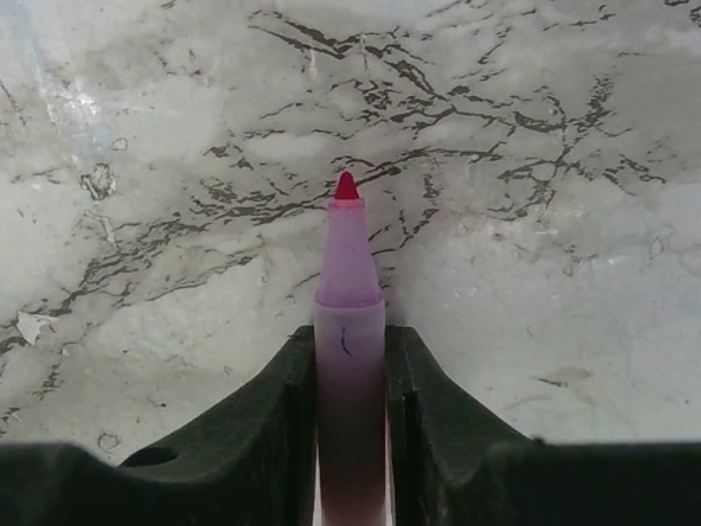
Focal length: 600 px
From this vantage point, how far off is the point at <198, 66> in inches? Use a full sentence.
The depth of the point at <198, 66> is 5.2 in.
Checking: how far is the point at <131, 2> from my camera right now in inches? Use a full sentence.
The range from the camera to the point at <131, 2> is 5.0 in.
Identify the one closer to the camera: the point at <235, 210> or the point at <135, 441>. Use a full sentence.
Between the point at <235, 210> and the point at <135, 441>, the one that comes first in depth is the point at <235, 210>.
